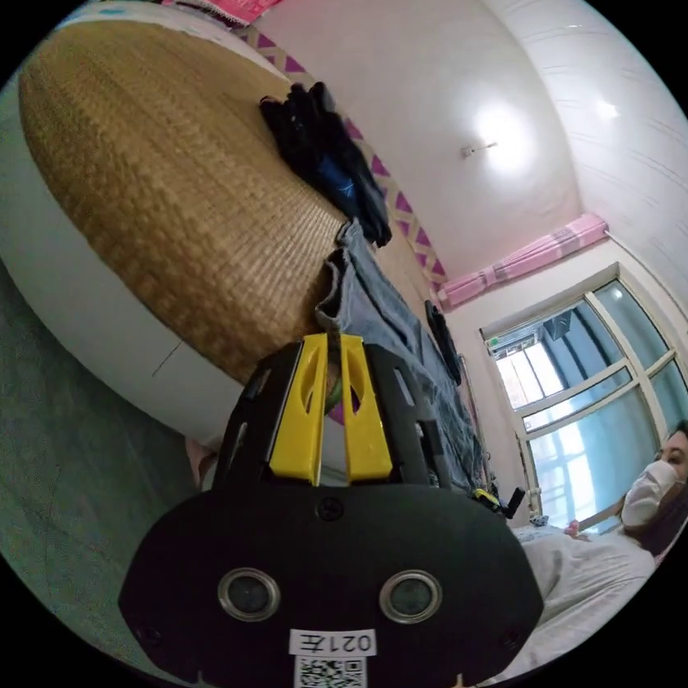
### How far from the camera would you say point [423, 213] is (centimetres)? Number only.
186.3

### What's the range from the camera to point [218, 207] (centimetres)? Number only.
16.8

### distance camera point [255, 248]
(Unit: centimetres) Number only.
19.5

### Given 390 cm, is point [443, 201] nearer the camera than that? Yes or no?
yes

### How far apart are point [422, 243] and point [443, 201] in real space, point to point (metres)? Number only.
0.461

